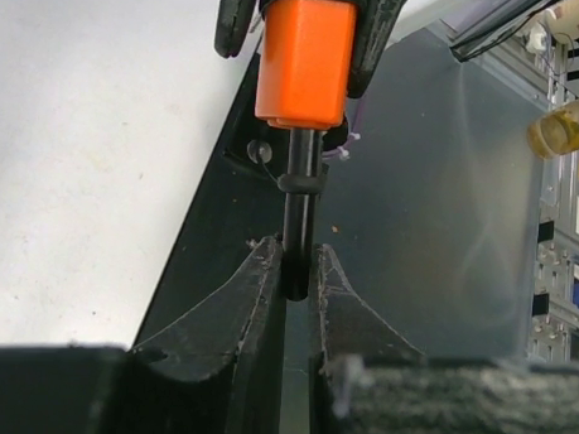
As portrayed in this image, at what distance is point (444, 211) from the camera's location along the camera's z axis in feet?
2.442

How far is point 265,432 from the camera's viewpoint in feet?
0.316

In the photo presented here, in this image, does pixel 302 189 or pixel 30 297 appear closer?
pixel 302 189

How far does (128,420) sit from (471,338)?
730mm

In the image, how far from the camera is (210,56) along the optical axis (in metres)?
0.629

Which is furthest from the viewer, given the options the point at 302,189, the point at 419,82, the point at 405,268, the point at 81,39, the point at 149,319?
the point at 419,82

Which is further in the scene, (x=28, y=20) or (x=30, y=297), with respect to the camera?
(x=28, y=20)

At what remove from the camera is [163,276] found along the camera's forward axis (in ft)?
1.781

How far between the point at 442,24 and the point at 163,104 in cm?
49.2

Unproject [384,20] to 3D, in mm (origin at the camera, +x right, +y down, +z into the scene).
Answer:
(22, -45, 123)

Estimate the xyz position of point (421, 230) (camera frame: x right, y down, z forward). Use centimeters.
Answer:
(17.6, 1.7, 71.6)

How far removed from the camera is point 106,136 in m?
0.552

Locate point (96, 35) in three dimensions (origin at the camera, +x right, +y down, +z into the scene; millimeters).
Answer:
(-201, -190, 571)

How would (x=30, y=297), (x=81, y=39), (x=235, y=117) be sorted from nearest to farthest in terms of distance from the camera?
(x=30, y=297), (x=81, y=39), (x=235, y=117)

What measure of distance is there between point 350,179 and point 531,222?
1.099ft

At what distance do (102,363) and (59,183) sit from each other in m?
0.527

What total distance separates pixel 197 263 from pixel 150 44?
24.5 cm

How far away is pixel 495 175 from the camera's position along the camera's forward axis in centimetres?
81.3

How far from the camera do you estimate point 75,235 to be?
20.28 inches

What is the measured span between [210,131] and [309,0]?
0.508 m

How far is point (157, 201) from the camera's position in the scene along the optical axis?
0.559m

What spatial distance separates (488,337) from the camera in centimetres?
72.4

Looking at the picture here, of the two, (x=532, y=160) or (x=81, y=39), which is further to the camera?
(x=532, y=160)
